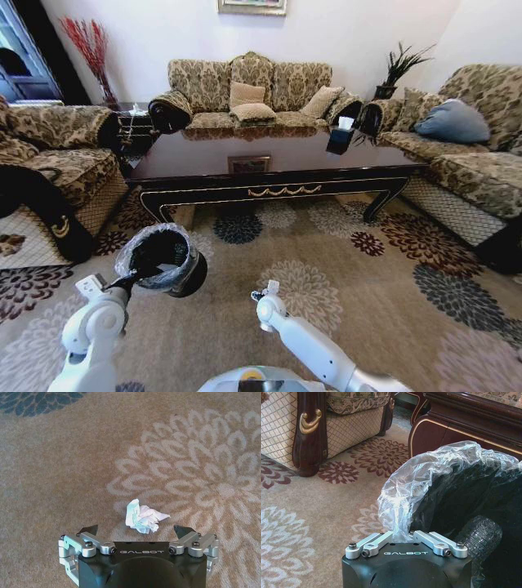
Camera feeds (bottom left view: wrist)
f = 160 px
Q1. Which sits in front relative to the camera, the crumpled white scrap @ (143, 516) or the spot at pixel (137, 410)?
A1. the crumpled white scrap @ (143, 516)

Q2. Is the spot at pixel (47, 523) located more distant from the camera compared to the spot at pixel (232, 577)?
A2. yes

Q3. Guess how far the spot at pixel (207, 520) is from the lens.
A3. 283 millimetres

Q4. How far off is the spot at pixel (148, 435) from whoever took this picture?
A4. 379 millimetres

Q5. Find the depth of the spot at pixel (168, 461).
A5. 343 millimetres

Q6. How far is the crumpled white scrap @ (143, 516) from the spot at pixel (47, 523)?
A6. 186 millimetres

